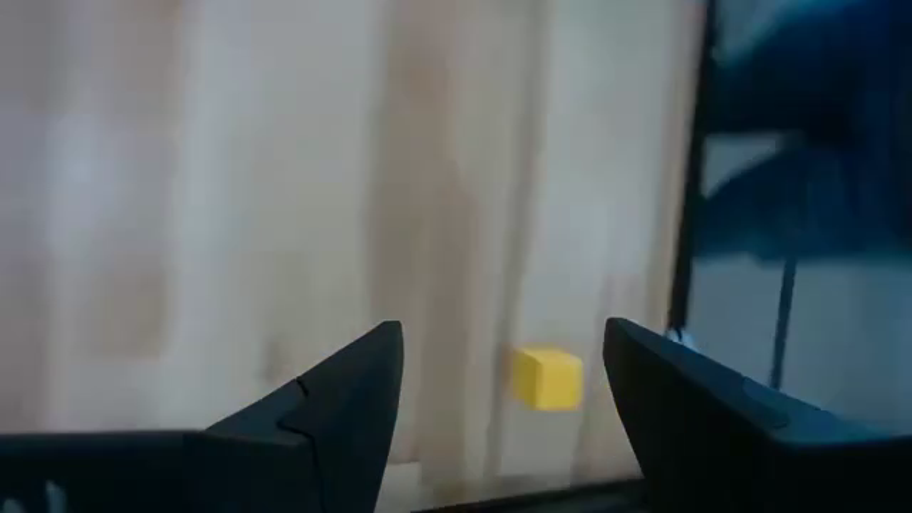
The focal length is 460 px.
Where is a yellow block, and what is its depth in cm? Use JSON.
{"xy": [546, 368], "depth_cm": 27.8}
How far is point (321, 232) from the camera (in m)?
0.244
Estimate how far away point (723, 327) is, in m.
0.379
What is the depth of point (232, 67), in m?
0.221
